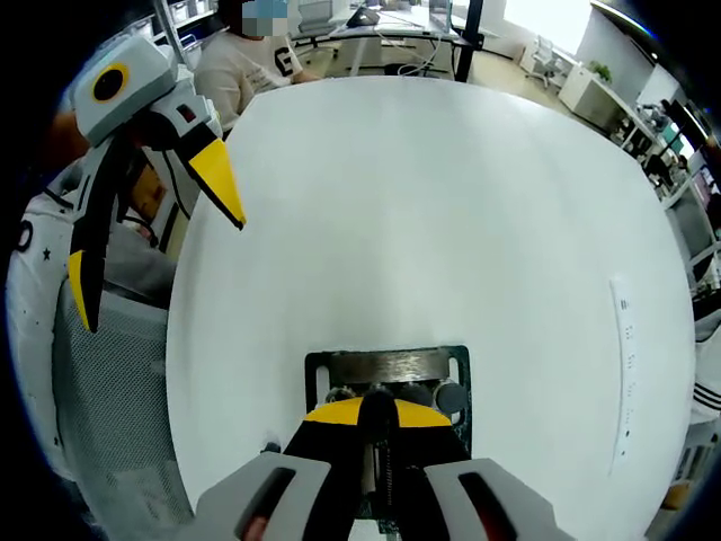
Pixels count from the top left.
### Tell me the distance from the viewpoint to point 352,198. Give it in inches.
9.6 inches

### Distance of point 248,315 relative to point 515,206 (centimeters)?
31.9 centimeters

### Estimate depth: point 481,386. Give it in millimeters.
184 millimeters

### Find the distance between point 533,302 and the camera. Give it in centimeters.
20.5 centimeters

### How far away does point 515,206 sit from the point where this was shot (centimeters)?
24.0 centimeters

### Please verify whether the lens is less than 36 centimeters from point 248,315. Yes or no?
yes

